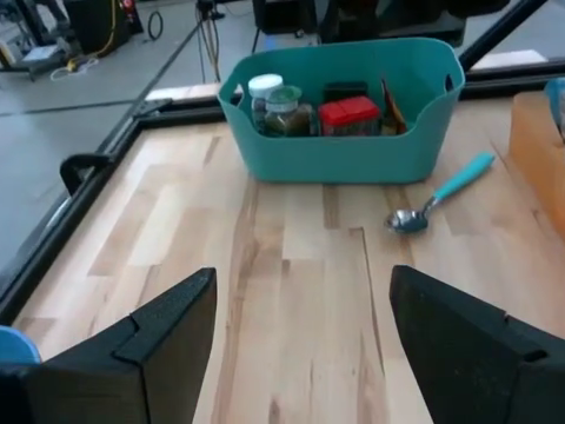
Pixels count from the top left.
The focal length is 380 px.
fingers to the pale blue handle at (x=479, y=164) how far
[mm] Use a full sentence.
The straight-line distance between the gripper tips and the pale blue handle at (x=479, y=164) is 426 mm.
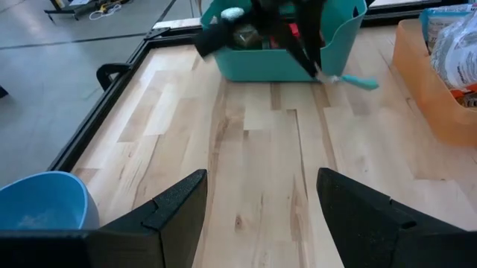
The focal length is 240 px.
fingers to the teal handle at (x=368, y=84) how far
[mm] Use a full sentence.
The straight-line distance between the gripper tips and the teal handle at (x=368, y=84) is 387 mm.
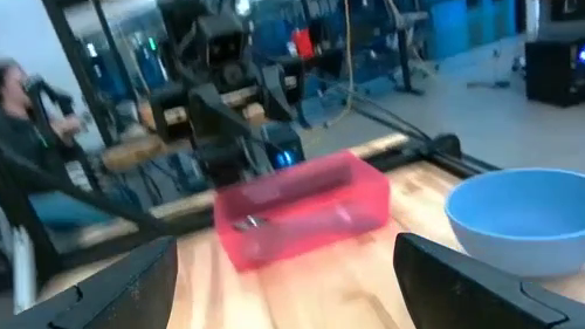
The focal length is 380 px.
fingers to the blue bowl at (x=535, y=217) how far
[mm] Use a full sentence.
The straight-line distance between the gripper tips and the blue bowl at (x=535, y=217) is 446 mm.
